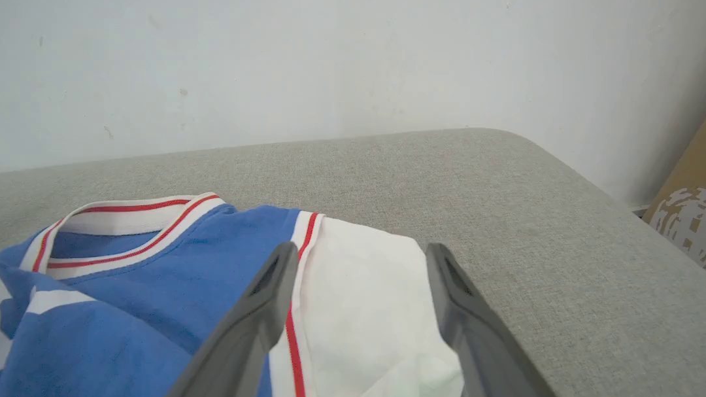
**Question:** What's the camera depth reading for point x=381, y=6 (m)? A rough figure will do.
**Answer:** It's about 0.44 m away.

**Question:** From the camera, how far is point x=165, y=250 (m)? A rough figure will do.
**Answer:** That's 0.22 m.

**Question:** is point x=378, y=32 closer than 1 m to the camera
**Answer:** Yes.

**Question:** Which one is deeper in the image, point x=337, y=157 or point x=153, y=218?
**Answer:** Point x=337, y=157, I'd say.

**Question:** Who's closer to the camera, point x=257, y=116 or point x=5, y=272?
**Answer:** Looks like point x=5, y=272.

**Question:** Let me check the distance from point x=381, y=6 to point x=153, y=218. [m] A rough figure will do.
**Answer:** Around 0.39 m.

